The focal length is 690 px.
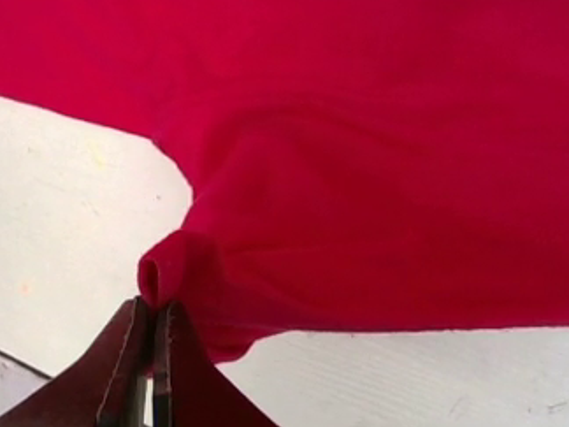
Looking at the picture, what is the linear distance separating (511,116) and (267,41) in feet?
0.275

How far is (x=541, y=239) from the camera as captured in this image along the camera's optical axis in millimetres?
228

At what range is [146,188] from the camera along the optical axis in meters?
0.291

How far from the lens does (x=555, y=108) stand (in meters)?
0.222

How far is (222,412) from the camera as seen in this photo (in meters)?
0.083

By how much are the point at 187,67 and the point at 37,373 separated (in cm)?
20.8

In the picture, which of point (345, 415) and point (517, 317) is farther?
point (345, 415)

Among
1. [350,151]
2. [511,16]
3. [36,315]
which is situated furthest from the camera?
[36,315]

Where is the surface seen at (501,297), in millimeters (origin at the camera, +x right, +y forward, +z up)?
(70, 235, -28)

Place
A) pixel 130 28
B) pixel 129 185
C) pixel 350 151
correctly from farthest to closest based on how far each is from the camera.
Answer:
pixel 129 185
pixel 130 28
pixel 350 151

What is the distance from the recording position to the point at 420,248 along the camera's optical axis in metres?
0.235

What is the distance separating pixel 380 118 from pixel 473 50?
0.035 meters

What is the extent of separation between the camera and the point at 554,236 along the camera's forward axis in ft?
0.746

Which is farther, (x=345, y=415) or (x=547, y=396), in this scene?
(x=345, y=415)

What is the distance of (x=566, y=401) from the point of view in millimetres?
264

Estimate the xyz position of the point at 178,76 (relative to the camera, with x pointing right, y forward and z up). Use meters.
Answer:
(-0.041, 0.259, 0.052)

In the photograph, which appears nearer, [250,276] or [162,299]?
[162,299]

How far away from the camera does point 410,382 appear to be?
0.284 m

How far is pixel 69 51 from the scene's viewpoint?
27.4 cm

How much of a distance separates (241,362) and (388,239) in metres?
0.110

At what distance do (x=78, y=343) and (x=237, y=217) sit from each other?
0.504 feet

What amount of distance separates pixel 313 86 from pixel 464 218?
6.7 cm

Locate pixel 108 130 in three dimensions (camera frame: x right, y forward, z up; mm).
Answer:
(-75, 286, 35)
